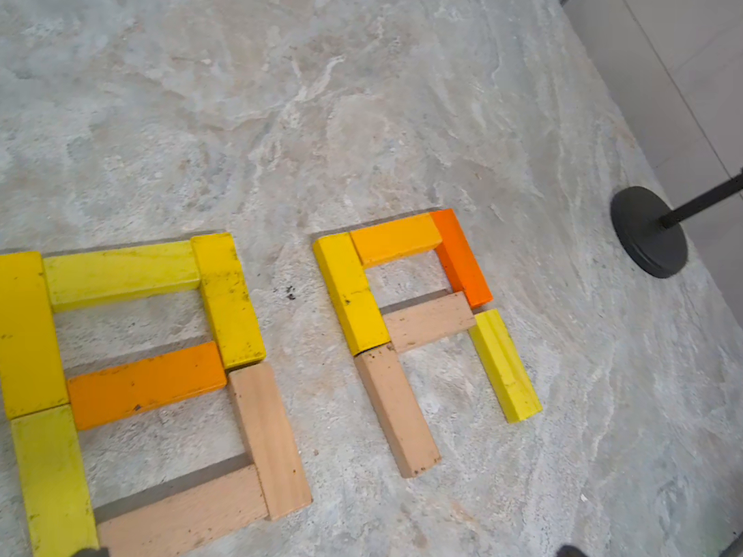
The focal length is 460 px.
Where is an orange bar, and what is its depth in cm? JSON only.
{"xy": [117, 392], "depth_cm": 26.3}
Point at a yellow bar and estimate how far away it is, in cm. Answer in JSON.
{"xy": [235, 326], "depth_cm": 30.2}
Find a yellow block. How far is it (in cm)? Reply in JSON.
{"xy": [57, 500], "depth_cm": 23.4}
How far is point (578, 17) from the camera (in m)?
0.736
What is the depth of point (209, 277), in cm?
30.7
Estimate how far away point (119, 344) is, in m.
0.284
